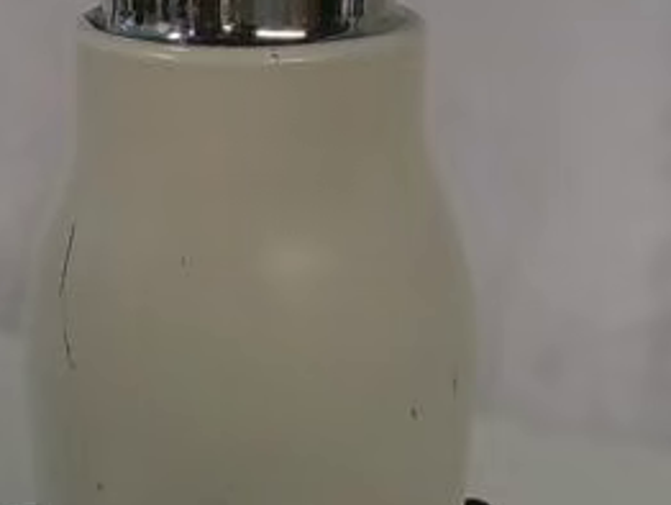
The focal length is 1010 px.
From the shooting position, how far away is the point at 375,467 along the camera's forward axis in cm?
13.9

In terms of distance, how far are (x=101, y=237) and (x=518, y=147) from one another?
39.9 centimetres

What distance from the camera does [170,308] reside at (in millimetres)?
127

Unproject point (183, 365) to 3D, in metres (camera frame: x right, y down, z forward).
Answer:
(-0.020, 0.014, 0.128)

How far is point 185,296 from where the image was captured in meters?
0.126

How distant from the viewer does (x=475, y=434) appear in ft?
1.565

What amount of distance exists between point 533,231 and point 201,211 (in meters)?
0.414

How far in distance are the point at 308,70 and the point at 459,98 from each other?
390 mm

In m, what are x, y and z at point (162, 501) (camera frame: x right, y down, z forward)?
(-0.023, 0.033, 0.135)

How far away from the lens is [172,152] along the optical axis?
123 millimetres

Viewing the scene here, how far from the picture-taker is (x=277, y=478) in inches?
5.24

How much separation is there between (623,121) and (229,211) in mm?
406

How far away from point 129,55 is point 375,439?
0.060 metres

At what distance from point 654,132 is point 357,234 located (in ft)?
1.310

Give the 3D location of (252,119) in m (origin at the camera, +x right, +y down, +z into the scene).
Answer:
(-0.010, -0.016, 0.121)

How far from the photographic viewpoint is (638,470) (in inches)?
18.29

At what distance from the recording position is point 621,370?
1.772 feet

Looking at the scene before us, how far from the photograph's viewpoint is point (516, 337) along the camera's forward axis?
0.542 m
